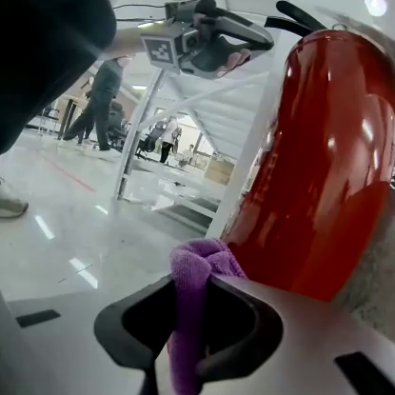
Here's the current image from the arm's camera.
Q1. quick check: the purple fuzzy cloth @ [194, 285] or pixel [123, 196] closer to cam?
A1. The purple fuzzy cloth @ [194, 285], it seems.

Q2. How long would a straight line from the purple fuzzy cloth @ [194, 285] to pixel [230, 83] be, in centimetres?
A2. Looks like 56.0 cm.

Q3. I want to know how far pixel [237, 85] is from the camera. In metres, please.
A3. It's 0.412 m away.

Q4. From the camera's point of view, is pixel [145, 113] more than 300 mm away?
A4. Yes.

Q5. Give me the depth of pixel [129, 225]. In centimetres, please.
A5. The depth is 48.9 cm.

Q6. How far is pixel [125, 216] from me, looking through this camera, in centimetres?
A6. About 54.5 cm from the camera.

